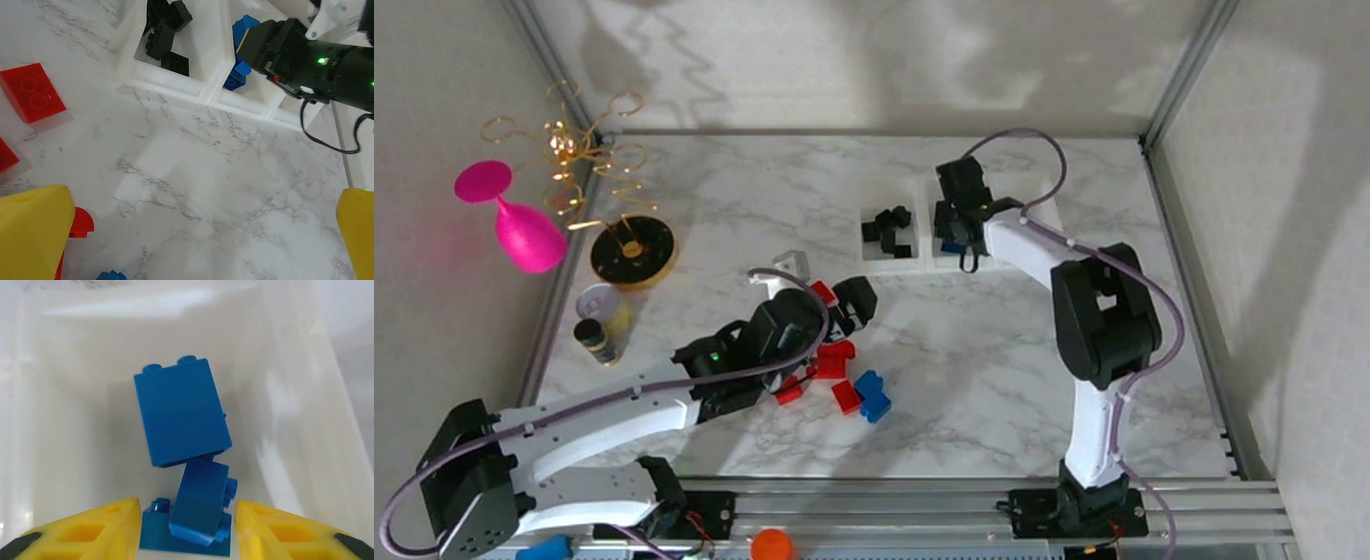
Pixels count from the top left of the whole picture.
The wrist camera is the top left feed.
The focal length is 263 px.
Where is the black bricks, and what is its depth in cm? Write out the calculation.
Pixel: (164, 33)
Edges: (149, 56), (170, 28)
Span in pixels = √((170 − 149)² + (56 − 28)²) = 35 px
Physical span ≈ 4.4 cm
Depth = focal length × physical span / span in pixels = 263 × 4.4 / 35 = 33.1 cm
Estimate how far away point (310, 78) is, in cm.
26.7
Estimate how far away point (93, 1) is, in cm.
31.3
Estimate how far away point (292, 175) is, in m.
0.470
